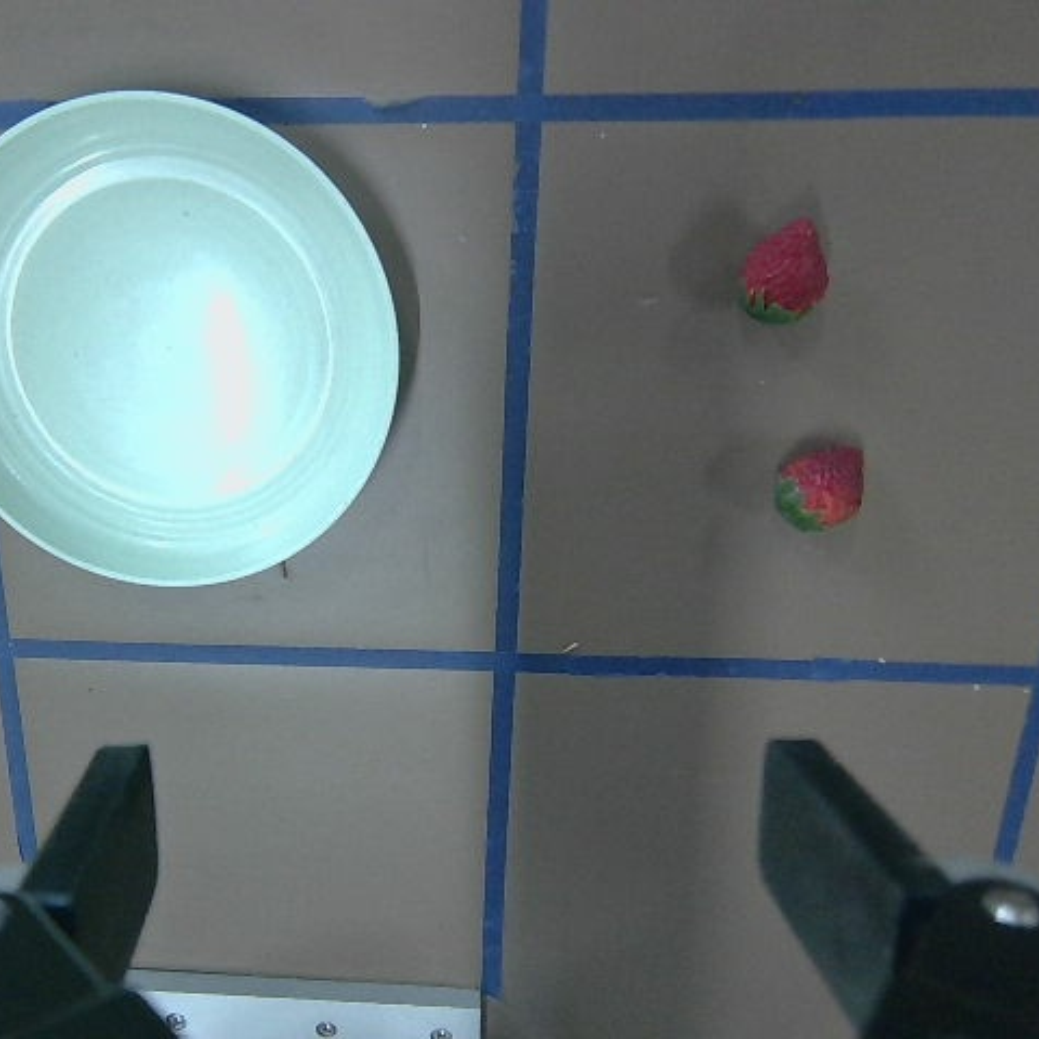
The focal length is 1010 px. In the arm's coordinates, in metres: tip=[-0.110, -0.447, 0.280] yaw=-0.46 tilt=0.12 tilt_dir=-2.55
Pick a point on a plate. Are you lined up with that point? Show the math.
Plate: at (156, 336)
Where the gripper would land: (465, 405)
Error right in the picture ≈ -0.127 m
Error up in the picture ≈ 0.030 m
Picture right, in the arm's axes = (cos(yaw), sin(yaw)) = (cos(-0.46), sin(-0.46)) = (0.896, -0.444)
Picture up, in the arm's axes = (-sin(yaw), cos(yaw)) = (0.444, 0.896)
Move = error right × picture right + error up × picture up = -0.127 × (0.896, -0.444) + 0.030 × (0.444, 0.896) = (-0.100, 0.083) m
Target = tip + move = (-0.110, -0.447) + (-0.100, 0.083) = (-0.210, -0.364) m
Length of the move = √((-0.100)² + 0.083²) = 0.130 m
Lined up (within 0.02 m)? 0.130 ≥ 0.02, so no
